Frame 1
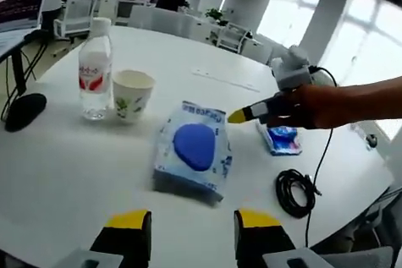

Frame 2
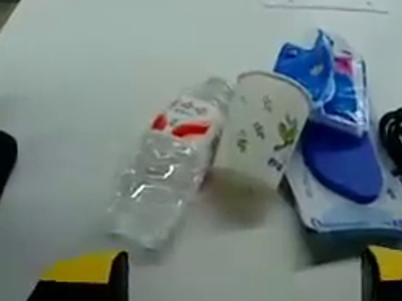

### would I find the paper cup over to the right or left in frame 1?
Left

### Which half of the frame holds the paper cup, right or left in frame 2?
Right

